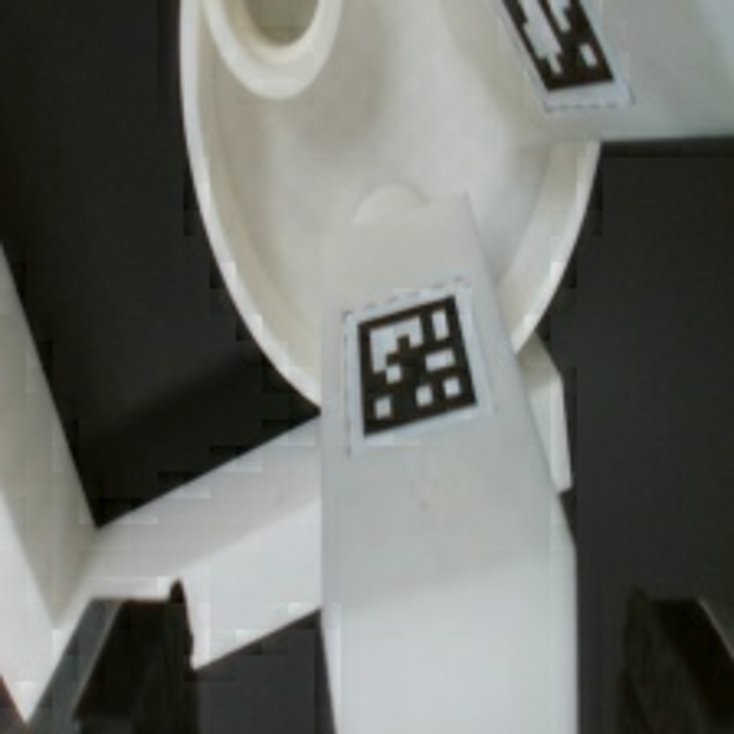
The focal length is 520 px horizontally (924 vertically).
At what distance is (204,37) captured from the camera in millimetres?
124

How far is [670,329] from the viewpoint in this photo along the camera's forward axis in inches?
6.97

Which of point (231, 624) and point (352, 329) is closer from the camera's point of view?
point (352, 329)

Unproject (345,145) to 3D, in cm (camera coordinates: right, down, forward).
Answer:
(-0.8, -3.5, 15.0)

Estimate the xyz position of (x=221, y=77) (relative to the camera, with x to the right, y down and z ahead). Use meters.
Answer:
(-0.039, -0.042, 0.135)

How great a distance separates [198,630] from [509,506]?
11.1cm

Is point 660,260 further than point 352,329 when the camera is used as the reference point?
Yes

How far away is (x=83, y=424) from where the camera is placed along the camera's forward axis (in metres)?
0.171

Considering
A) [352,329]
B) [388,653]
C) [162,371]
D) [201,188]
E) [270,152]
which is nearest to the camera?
[388,653]

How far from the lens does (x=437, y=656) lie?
0.074 m

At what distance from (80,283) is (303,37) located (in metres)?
0.085

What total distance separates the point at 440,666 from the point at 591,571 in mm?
145

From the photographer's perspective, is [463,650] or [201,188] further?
[201,188]

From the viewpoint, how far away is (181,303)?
0.164 m

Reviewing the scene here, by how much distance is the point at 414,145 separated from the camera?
5.95 inches

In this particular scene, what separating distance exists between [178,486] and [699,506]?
0.190 metres

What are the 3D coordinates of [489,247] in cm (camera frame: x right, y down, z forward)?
(3.5, -1.9, 15.6)

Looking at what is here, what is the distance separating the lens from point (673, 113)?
79 mm

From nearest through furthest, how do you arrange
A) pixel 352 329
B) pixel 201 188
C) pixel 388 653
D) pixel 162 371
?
pixel 388 653 → pixel 352 329 → pixel 201 188 → pixel 162 371

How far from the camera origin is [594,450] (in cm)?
18.5

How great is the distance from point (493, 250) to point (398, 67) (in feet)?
0.136

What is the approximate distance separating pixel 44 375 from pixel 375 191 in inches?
4.32

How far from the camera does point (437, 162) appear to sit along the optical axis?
152 millimetres
